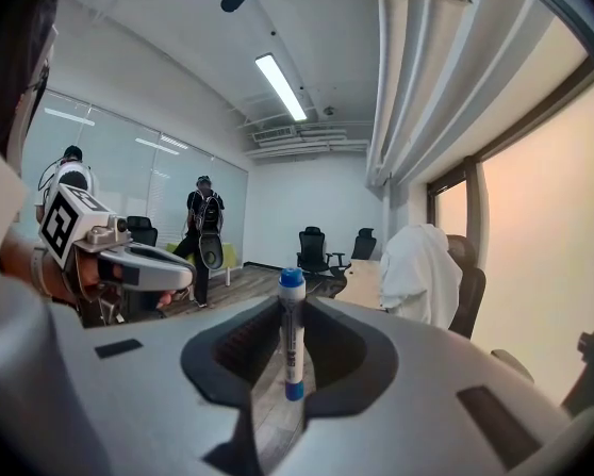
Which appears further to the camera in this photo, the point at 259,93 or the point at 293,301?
the point at 259,93

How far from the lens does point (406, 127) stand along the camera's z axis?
94.4 cm

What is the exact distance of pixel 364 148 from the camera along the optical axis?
2.599m

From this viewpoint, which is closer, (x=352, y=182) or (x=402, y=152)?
(x=402, y=152)

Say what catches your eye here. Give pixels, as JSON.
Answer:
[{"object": "blue cap", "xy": [291, 277]}]

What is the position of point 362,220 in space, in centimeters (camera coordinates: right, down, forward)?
(124.3, -30.9, 292.0)

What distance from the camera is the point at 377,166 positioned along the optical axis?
192.9 cm

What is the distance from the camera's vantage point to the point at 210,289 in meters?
2.398

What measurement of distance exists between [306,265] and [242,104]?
3248 millimetres

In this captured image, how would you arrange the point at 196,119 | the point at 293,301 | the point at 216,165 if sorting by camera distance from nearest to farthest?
the point at 293,301 < the point at 196,119 < the point at 216,165

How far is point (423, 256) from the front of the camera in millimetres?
577

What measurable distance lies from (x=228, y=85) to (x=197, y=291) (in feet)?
10.392

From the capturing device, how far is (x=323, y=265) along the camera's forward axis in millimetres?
2849

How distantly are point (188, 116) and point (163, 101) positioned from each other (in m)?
0.497

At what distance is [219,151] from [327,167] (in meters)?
2.194

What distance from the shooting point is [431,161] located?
1.125 metres

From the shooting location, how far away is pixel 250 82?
1.804 meters

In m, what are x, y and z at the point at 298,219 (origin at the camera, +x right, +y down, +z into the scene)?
(0.034, -0.379, 3.350)
